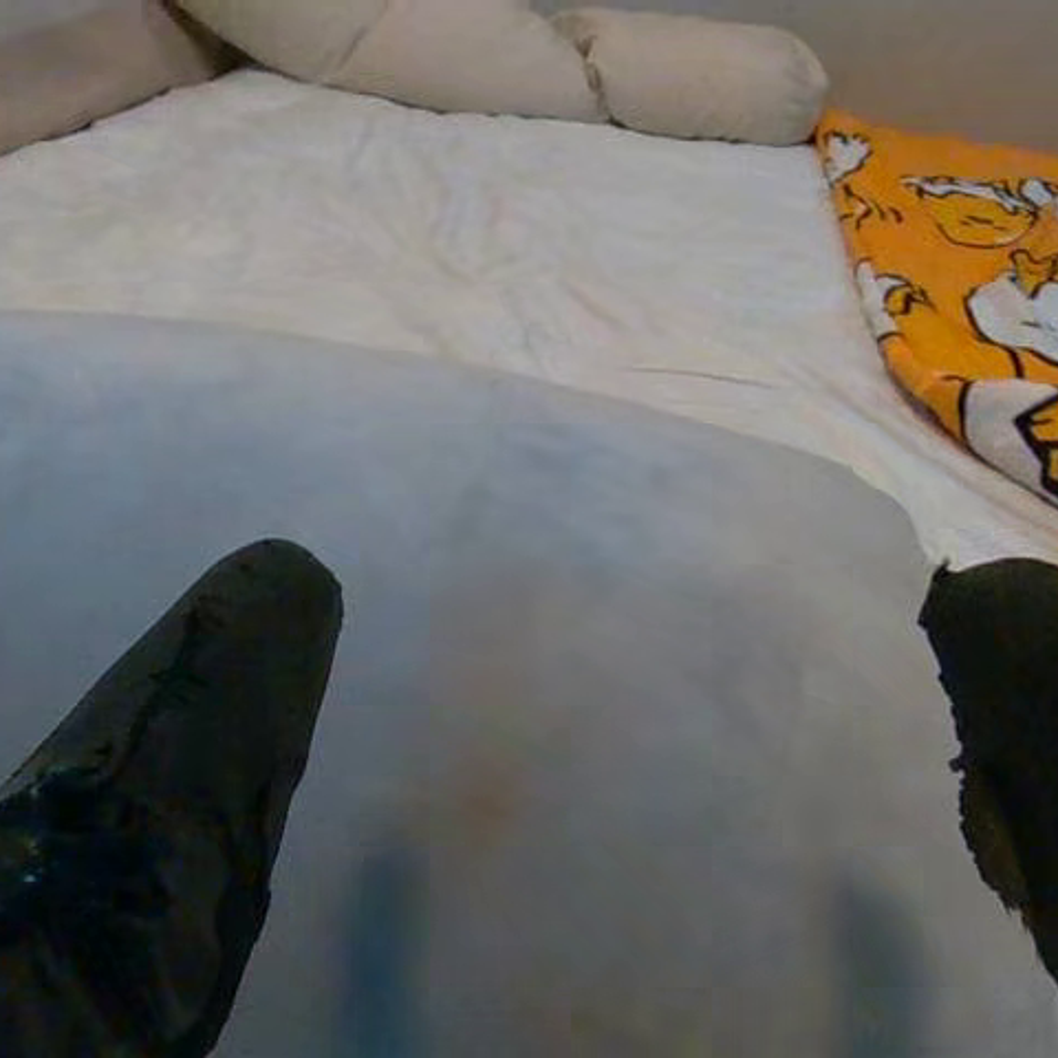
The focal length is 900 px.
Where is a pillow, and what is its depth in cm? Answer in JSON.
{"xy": [675, 76], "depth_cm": 96.9}
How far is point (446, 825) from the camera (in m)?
0.147
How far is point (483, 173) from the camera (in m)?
0.829
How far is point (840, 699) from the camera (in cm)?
17.7
